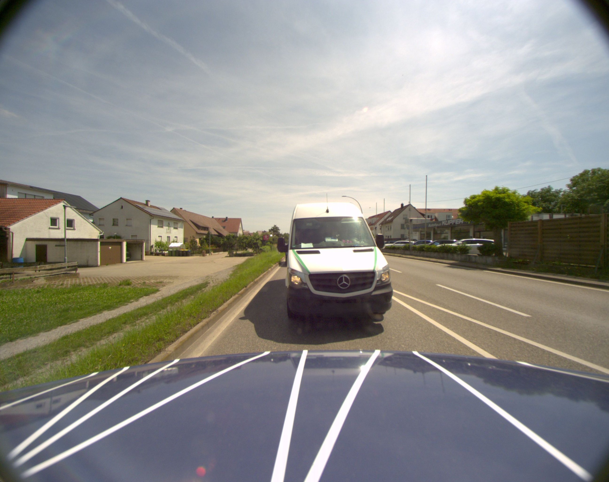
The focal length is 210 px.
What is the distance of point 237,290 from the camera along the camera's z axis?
21.4ft

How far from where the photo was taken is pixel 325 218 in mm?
5091

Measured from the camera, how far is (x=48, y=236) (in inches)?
811

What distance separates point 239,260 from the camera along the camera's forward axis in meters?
26.0

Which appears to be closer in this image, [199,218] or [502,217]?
[502,217]

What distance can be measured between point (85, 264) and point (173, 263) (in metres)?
6.92

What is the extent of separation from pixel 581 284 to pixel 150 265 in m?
28.0

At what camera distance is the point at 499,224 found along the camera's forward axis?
1169 cm

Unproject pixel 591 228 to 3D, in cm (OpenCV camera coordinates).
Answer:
(985, -50, 737)

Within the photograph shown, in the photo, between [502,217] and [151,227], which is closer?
[502,217]

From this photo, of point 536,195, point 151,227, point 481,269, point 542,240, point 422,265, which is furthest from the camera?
point 536,195

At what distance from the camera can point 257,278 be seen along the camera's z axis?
8736mm

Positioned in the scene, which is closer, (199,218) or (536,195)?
(536,195)

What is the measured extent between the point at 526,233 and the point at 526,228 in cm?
22

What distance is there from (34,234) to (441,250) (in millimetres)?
35086

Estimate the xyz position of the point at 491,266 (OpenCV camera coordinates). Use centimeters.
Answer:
(978, 121, 1126)

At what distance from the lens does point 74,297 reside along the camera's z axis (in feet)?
25.9

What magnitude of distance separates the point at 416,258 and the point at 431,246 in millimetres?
1479

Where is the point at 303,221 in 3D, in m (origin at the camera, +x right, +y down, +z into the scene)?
(-0.04, -0.52, 5.01)

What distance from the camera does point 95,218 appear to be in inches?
1353

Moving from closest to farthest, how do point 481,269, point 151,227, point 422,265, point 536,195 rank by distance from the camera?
point 481,269 → point 422,265 → point 151,227 → point 536,195

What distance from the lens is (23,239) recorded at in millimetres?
18755

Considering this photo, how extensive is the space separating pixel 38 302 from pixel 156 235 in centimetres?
3396
